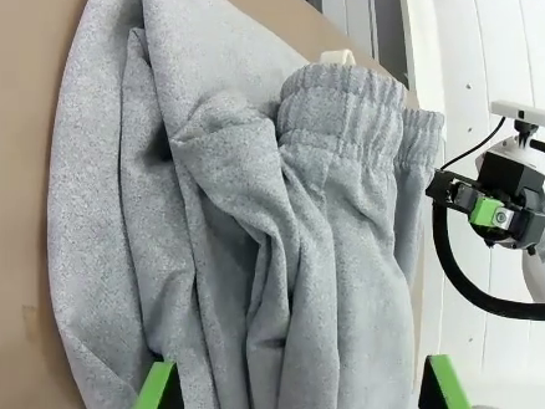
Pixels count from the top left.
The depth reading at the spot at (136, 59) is 0.163 metres.
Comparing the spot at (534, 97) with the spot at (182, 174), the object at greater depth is the spot at (534, 97).
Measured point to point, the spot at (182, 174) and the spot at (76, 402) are 0.092 metres apart.
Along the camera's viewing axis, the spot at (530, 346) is 1.609 metres out.
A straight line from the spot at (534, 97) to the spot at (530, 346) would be 1.016 metres long.
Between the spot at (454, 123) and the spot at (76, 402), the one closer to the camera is the spot at (76, 402).
